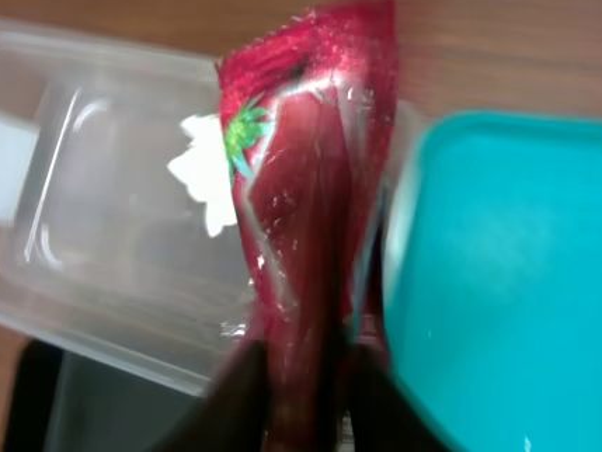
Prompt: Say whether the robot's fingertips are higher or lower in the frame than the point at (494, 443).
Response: Higher.

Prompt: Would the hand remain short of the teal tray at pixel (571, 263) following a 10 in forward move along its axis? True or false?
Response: False.

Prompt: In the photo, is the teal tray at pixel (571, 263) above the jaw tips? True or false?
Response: True.

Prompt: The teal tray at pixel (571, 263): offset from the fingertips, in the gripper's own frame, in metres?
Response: Right: 0.180 m / down: 0.103 m / forward: 0.191 m.

